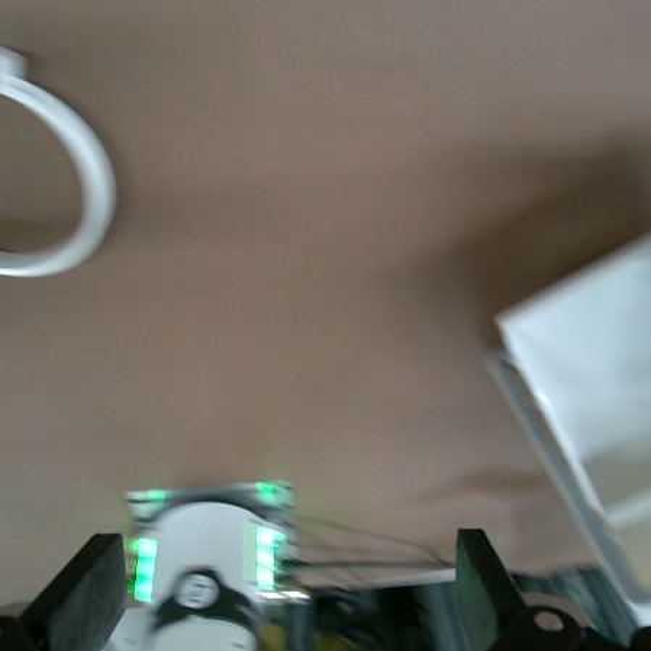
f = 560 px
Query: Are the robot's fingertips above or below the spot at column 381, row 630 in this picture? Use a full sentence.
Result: In the picture, the robot's fingertips are above the spot at column 381, row 630.
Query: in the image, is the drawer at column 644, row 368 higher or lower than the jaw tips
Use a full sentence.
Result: In the image, the drawer at column 644, row 368 appears higher than the jaw tips.
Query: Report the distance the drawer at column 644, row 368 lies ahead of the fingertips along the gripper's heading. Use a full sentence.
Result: Projected onto the approach axis, the distance from the fingertips to the drawer at column 644, row 368 comes to 30.3 cm.
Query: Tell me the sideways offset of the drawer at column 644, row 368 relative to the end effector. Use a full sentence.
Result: The side-to-side move that centers the gripper on the drawer at column 644, row 368 is 27.3 cm to the right.
